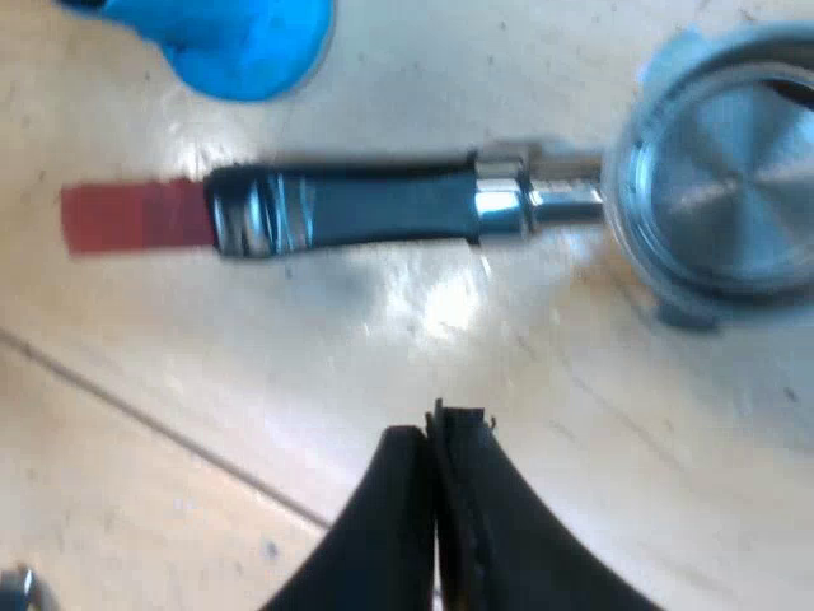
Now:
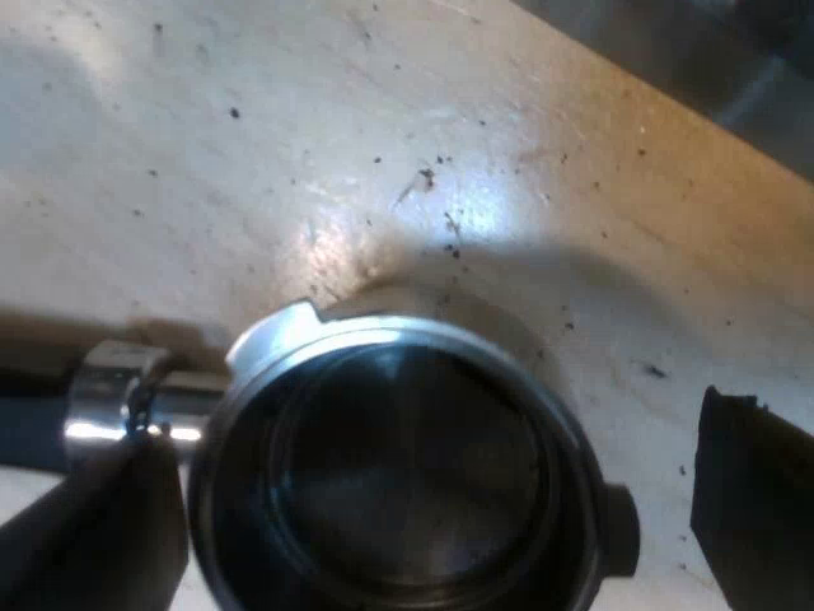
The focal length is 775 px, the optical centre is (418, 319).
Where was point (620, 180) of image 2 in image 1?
out of view
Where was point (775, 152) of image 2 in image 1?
out of view
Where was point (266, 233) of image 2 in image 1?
[593, 54]
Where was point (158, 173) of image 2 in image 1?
[506, 25]
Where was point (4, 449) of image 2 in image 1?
[425, 225]
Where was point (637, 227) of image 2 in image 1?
out of view
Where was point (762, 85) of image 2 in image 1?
out of view
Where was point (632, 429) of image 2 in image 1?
out of view
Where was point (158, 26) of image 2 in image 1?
out of view
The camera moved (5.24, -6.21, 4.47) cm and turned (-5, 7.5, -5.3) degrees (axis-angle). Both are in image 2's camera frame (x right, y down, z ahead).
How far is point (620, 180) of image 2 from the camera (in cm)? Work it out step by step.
Same point in image 1: out of view, so can't triangulate
Depth by eye ≈ 13.0 cm
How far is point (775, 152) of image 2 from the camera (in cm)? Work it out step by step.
Same point in image 1: out of view, so can't triangulate
Depth by eye ≈ 12.4 cm
